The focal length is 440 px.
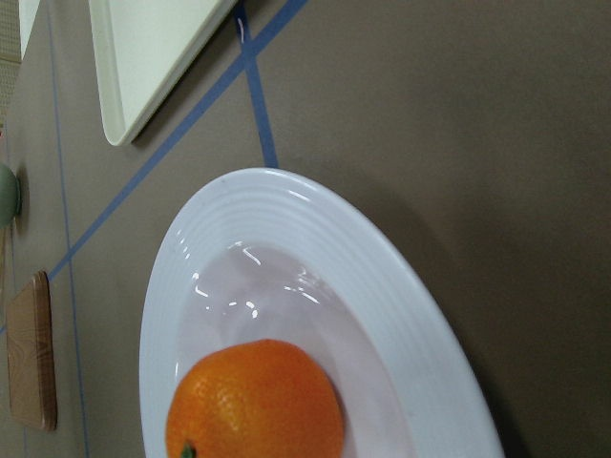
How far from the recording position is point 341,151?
18.8 cm

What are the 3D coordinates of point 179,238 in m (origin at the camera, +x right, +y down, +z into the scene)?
(-0.065, 0.005, 0.225)

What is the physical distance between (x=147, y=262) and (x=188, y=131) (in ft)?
0.388

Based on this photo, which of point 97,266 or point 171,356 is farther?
point 97,266

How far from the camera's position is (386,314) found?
126 mm

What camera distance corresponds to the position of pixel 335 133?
0.623 ft

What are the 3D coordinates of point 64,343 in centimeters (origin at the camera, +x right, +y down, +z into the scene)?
(-30.4, 14.5, 55.3)

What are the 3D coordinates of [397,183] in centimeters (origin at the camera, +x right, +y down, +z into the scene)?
(3.4, -1.7, 16.6)

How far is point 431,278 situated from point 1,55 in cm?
215.9

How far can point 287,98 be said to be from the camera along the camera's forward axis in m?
0.214

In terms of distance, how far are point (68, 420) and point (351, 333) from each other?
1.729 feet

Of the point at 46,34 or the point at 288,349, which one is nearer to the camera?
the point at 288,349

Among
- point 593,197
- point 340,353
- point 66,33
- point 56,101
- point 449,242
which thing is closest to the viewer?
point 593,197

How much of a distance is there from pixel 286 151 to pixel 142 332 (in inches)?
5.48

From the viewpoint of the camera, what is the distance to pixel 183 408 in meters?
0.162

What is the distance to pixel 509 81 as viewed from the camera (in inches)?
5.29

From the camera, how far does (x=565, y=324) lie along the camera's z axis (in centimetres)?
12.3

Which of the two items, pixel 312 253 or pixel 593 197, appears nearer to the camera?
pixel 593 197

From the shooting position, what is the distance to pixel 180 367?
0.798 feet

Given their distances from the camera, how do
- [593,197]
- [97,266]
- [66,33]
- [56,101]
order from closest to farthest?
1. [593,197]
2. [97,266]
3. [66,33]
4. [56,101]

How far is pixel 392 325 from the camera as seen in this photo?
12.5cm

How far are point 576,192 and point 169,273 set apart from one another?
19.1cm

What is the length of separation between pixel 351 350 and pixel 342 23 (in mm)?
134
